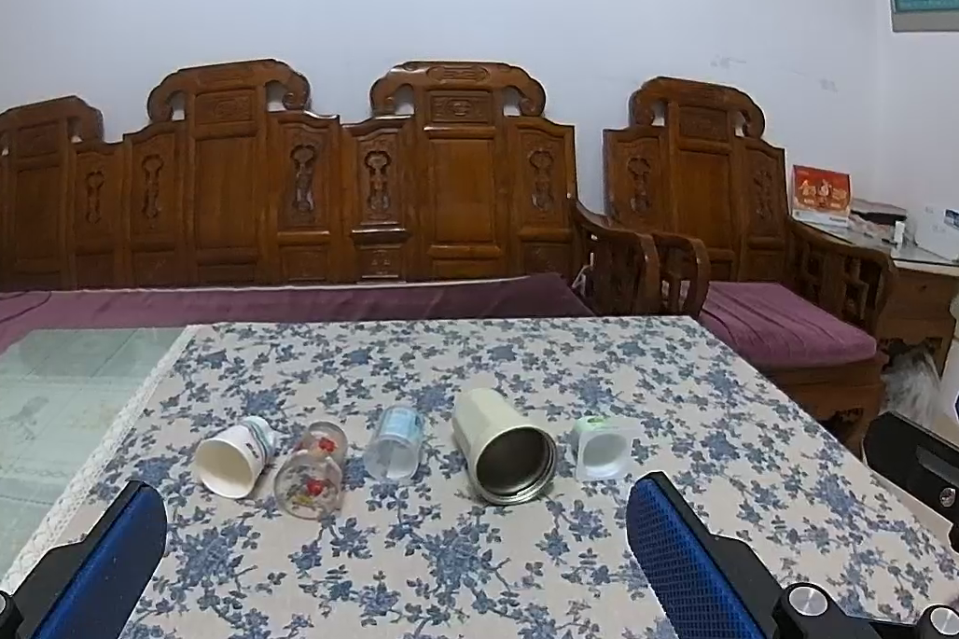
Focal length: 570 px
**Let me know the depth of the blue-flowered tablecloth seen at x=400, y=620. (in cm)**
42.7

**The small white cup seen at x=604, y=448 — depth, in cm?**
59.4

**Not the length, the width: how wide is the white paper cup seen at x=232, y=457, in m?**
0.066

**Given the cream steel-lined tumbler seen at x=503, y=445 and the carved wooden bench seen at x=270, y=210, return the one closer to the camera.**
cream steel-lined tumbler

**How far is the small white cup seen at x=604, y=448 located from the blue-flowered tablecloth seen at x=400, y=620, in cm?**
30.0

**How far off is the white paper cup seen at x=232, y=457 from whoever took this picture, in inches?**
22.5

